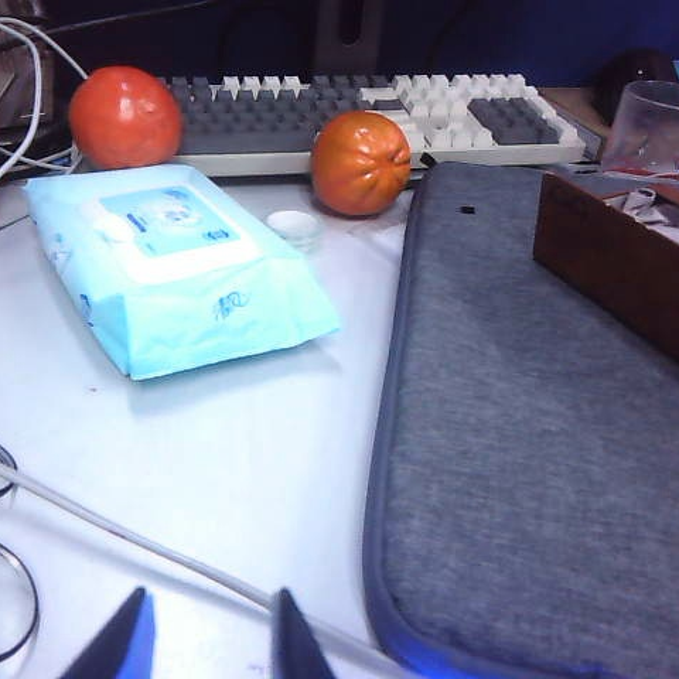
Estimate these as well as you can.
Question: Tool tip moves 0.1 m along its heading. Still short of the case located at (631, 270) afterwards?
Answer: Yes

Question: How far left/right must the TCP travel to sit in line with the sleeve located at (546, 426)?
Answer: Right 0.127 m

Question: How far away along the pointing direction is the sleeve located at (546, 426) from the gripper fingertips?
Answer: ~0.167 m

Question: Measure the sideways offset of the case located at (631, 270) from the jaws.
Answer: Right 0.189 m

